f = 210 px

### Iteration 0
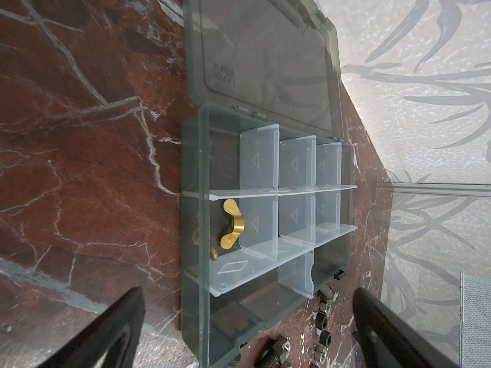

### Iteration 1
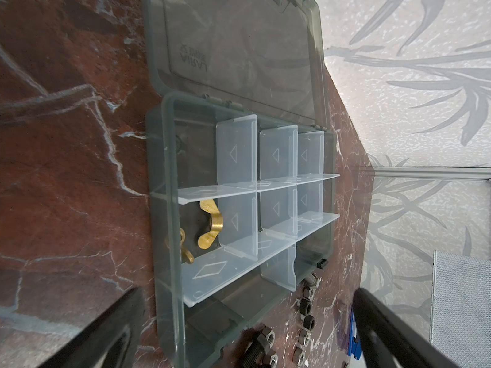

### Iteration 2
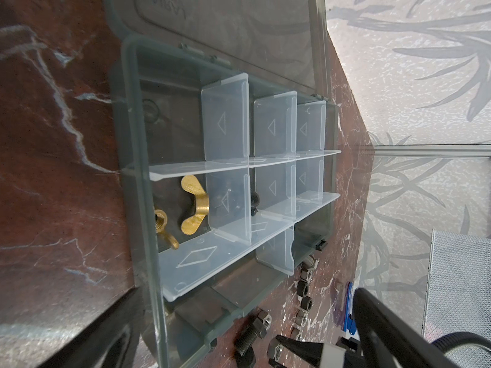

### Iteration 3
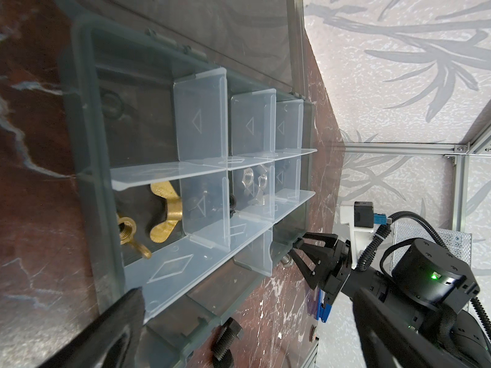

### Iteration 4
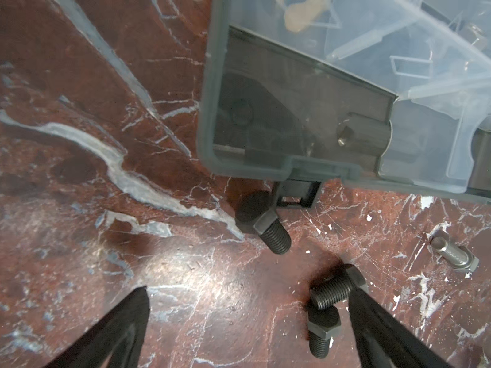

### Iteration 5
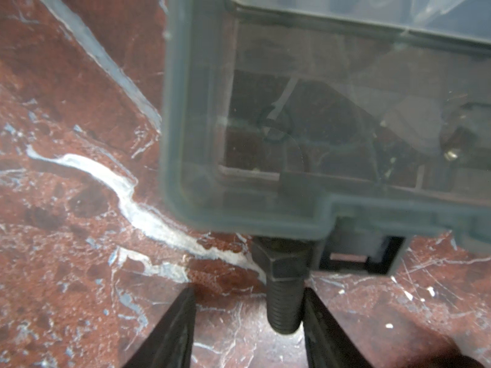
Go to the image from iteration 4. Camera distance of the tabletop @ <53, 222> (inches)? 4.0
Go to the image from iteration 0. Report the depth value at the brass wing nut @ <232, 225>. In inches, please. 8.6
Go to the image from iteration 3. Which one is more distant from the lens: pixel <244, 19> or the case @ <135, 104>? pixel <244, 19>
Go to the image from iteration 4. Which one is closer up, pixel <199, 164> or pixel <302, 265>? pixel <199, 164>
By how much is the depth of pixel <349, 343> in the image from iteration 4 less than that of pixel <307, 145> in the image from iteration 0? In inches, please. 2.1
